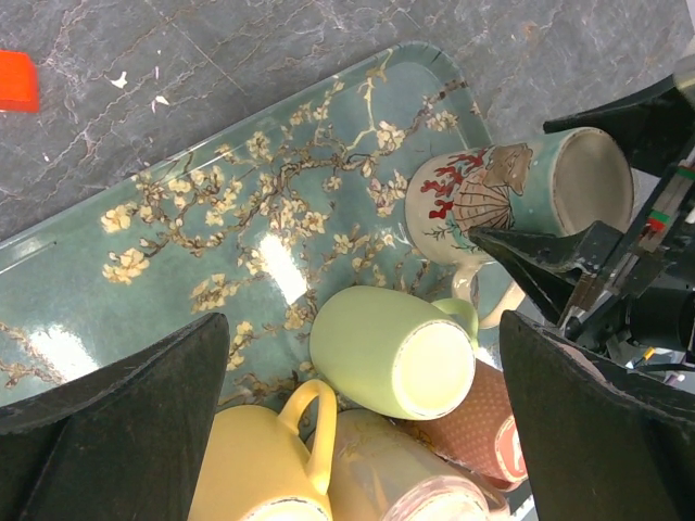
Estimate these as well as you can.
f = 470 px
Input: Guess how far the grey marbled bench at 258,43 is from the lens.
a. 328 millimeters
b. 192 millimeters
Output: a
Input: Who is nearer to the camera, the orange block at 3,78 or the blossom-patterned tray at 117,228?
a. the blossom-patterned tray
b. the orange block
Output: b
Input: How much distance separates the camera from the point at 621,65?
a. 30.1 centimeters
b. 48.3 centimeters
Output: b
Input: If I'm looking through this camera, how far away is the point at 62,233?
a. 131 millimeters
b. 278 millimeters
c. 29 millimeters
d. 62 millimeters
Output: b
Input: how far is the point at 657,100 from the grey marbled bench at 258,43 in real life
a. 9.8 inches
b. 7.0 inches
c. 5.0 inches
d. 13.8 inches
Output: a
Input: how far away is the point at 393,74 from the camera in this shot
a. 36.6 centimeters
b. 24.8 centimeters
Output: a
